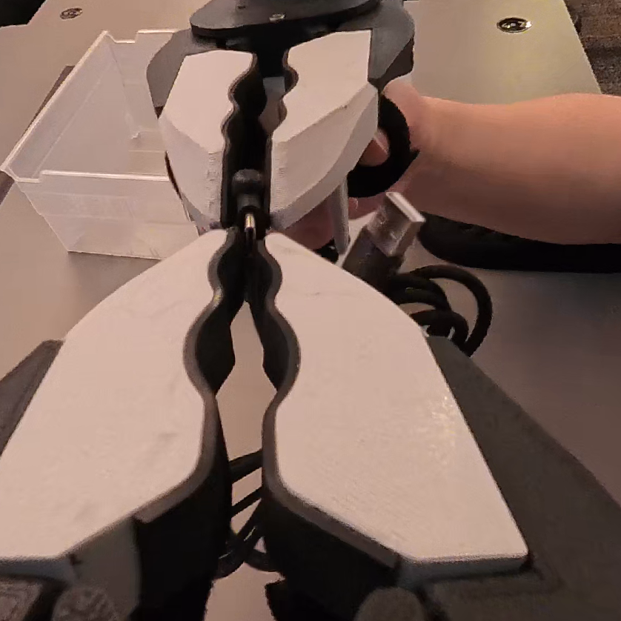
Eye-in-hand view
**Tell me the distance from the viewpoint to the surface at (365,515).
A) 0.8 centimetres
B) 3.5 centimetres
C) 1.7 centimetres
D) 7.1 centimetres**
D)

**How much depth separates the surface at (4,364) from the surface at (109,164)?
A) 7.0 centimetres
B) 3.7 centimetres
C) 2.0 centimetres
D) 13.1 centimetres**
D)

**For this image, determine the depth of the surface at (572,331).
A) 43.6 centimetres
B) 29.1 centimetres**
A)

